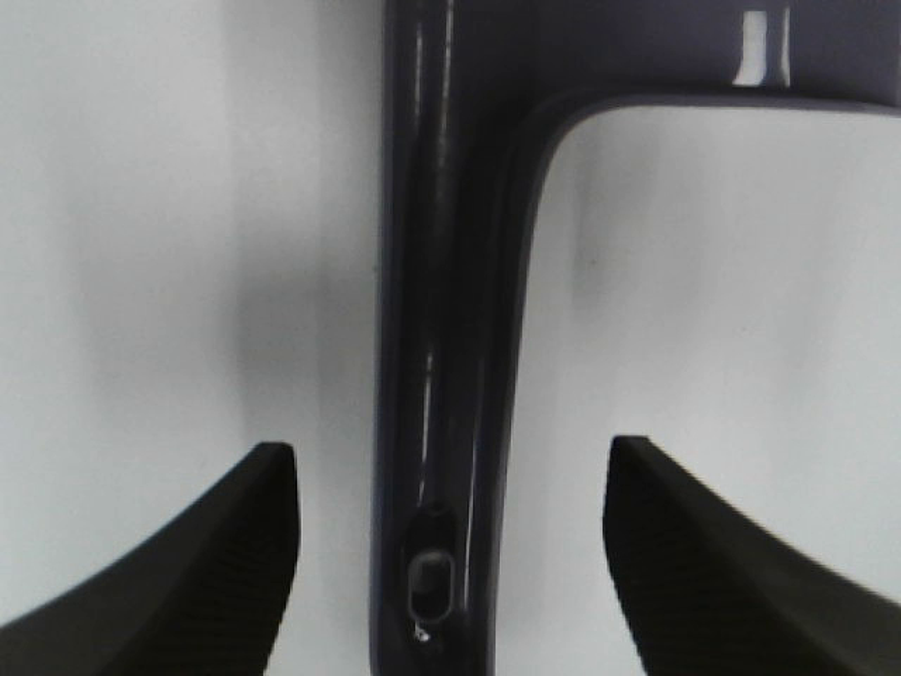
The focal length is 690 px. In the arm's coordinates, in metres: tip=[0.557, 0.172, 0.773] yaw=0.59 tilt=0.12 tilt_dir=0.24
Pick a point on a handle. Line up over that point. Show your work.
Handle: pixel (442, 351)
Where the gripper would land: (422, 363)
Gap right in the picture: about 0.005 m
Gap up in the picture: about 0.002 m
Picture right, in the arm's axes = (cos(yaw), sin(yaw)) = (cos(0.59), sin(0.59)) = (0.831, 0.556)
Picture up, in the arm's axes = (-sin(yaw), cos(yaw)) = (-0.556, 0.831)
Move = gap right * picture right + gap up * picture up = 0.005 * (0.831, 0.556) + 0.002 * (-0.556, 0.831) = (0.003, 0.004) m
Goal = tip + move = (0.557, 0.172) + (0.003, 0.004) = (0.560, 0.176) m
Distance to move = sqrt(0.003^2 + 0.004^2) = 0.005 m
Lined up to begin with (within 0.02 m)? 0.005 < 0.02, so yes
